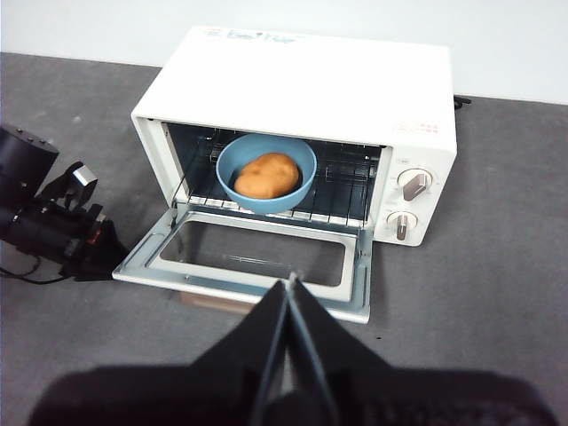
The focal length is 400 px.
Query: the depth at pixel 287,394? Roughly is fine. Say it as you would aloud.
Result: one hundred twenty-six millimetres
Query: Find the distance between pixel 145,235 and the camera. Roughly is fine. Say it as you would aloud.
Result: five hundred thirty-nine millimetres
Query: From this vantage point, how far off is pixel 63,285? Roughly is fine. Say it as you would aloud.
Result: five hundred forty-two millimetres
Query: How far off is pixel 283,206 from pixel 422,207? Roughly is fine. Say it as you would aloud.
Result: one hundred sixty-eight millimetres
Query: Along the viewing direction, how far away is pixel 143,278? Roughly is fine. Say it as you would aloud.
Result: four hundred ninety-one millimetres
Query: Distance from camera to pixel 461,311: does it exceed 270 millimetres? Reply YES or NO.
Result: YES
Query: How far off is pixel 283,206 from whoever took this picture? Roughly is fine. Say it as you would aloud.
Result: four hundred sixty-three millimetres
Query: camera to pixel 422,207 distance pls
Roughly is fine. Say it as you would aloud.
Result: four hundred eighty-two millimetres
